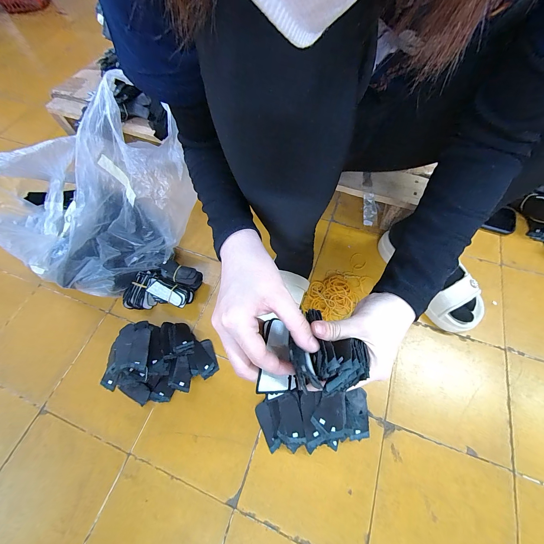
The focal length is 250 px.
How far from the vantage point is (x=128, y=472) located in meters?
0.420

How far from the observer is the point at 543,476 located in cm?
38.5

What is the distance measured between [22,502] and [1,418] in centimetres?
15.4

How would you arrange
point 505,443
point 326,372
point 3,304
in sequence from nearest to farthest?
point 326,372
point 505,443
point 3,304

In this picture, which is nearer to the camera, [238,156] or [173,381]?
[238,156]

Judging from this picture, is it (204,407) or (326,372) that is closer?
(326,372)

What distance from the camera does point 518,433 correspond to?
414 mm

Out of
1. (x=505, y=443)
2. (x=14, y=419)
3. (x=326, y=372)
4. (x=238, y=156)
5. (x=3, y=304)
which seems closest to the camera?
(x=326, y=372)

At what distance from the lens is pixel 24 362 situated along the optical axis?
508mm

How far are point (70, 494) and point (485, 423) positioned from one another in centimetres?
70.4

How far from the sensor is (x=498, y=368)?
0.465 m

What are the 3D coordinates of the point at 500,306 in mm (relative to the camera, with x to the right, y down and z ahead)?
(475, 72, 518)

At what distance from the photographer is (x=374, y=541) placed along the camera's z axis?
36.3cm

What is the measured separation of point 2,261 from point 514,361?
115.0cm

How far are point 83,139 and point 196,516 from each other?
653mm

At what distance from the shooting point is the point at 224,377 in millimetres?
478

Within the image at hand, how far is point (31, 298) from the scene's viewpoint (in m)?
0.562

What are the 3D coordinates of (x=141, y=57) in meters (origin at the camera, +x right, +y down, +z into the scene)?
(-0.115, -0.190, 0.220)

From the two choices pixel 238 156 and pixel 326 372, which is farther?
pixel 238 156

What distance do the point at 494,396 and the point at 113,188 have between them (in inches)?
31.63

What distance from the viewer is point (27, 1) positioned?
1229 millimetres

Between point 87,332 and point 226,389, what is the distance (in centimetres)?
32.7

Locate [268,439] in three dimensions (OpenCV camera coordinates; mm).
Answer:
(-6, 285, 426)
